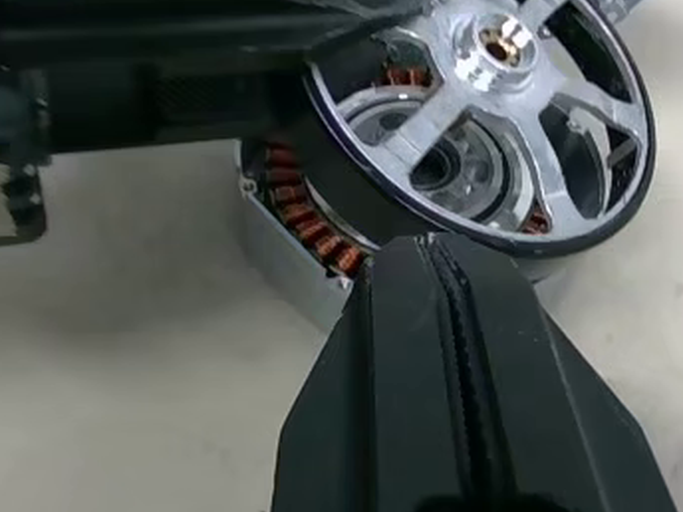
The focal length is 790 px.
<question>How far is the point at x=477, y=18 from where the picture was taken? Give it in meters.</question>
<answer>0.164 m</answer>
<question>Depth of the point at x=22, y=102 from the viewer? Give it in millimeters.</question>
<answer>109 mm</answer>
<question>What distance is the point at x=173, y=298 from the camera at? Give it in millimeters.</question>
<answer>193 mm</answer>
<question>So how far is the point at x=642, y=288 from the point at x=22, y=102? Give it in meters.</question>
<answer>0.159 m</answer>
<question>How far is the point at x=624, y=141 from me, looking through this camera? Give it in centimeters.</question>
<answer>17.6 cm</answer>
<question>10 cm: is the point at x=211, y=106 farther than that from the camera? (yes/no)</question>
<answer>yes</answer>
